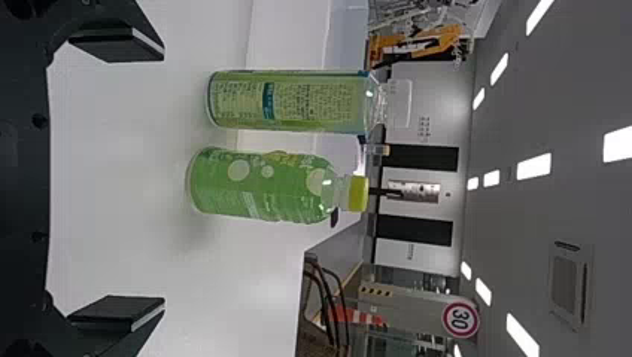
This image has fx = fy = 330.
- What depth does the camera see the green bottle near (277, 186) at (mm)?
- ~237mm
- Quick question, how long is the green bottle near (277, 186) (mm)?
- ~144mm
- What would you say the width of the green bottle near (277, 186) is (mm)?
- ~55mm
